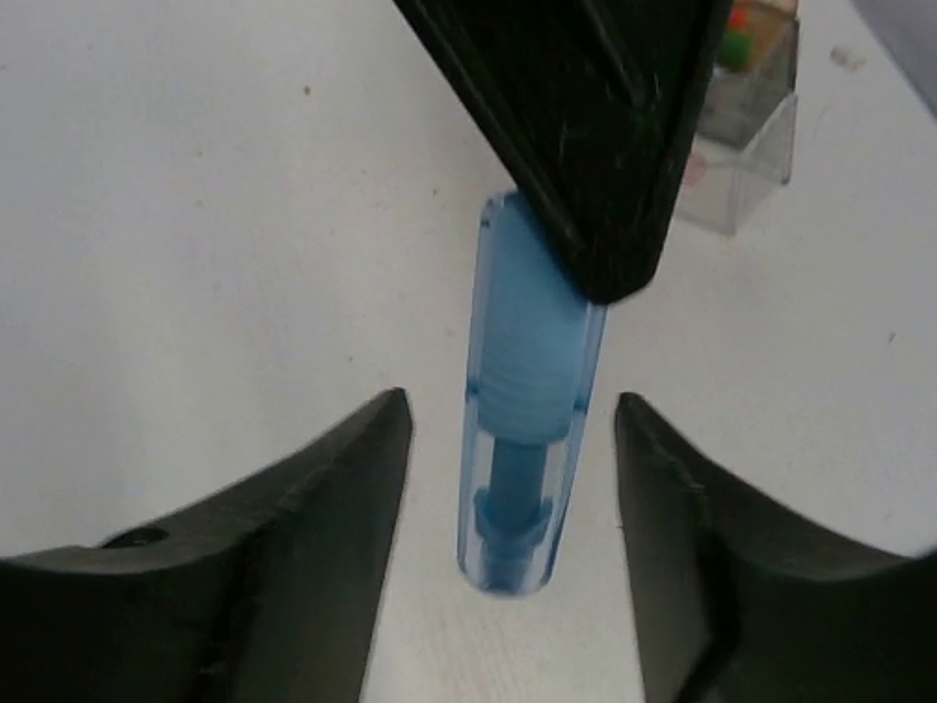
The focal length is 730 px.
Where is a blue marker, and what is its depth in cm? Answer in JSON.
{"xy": [534, 328], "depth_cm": 13.4}
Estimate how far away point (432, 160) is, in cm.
45.3
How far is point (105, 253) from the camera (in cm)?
37.3
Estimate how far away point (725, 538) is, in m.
0.077
